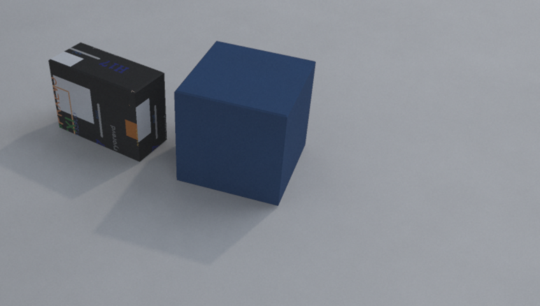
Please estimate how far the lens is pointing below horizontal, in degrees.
37 degrees

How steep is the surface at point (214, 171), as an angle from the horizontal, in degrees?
90 degrees

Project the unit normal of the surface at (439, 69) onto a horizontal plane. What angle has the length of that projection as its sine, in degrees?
0 degrees

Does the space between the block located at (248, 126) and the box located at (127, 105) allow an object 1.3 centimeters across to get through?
yes

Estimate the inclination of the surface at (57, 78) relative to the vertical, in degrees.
0 degrees

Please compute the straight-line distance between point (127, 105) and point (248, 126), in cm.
7.0 centimeters

